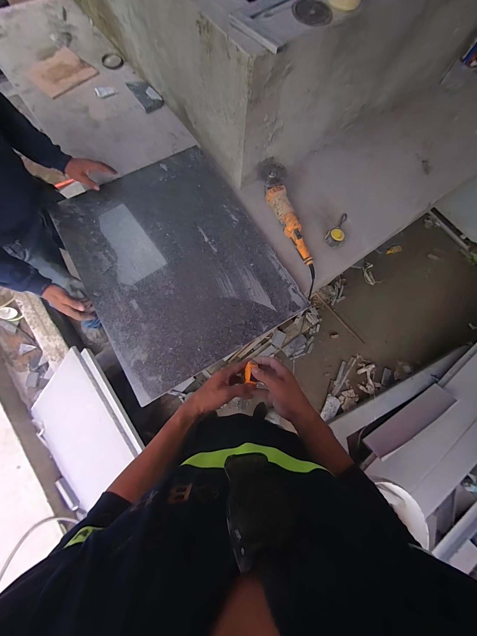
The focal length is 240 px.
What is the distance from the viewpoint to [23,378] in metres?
1.512

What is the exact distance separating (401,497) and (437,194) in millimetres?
1311

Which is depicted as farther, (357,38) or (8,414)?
(8,414)

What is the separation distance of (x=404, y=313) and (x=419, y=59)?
1.340m

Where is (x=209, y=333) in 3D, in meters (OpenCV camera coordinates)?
(-0.091, 0.048, 0.741)

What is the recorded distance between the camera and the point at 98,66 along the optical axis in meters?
1.103

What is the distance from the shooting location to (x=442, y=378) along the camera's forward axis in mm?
1470

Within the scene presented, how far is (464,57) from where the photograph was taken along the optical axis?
3.593ft

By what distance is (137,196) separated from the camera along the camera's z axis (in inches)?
34.73

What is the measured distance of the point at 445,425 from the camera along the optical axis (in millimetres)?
1352

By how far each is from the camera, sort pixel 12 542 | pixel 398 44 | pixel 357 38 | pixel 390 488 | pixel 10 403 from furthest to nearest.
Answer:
pixel 10 403, pixel 12 542, pixel 390 488, pixel 398 44, pixel 357 38

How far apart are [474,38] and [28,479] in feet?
9.678

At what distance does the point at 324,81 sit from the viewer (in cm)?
76.2

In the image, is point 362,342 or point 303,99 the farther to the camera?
point 362,342

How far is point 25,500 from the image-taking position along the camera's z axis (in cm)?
117.1

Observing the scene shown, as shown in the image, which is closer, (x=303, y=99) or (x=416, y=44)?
(x=303, y=99)

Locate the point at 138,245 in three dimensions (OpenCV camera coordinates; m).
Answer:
(-0.342, -0.251, 0.824)

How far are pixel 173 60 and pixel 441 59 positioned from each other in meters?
1.200

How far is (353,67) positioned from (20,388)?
224.3 centimetres

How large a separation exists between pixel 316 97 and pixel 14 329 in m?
2.079

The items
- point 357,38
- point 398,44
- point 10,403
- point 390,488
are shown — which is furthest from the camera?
point 10,403

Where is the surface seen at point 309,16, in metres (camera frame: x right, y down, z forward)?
(0.184, -0.778, 0.620)

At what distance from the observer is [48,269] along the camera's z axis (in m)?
0.923
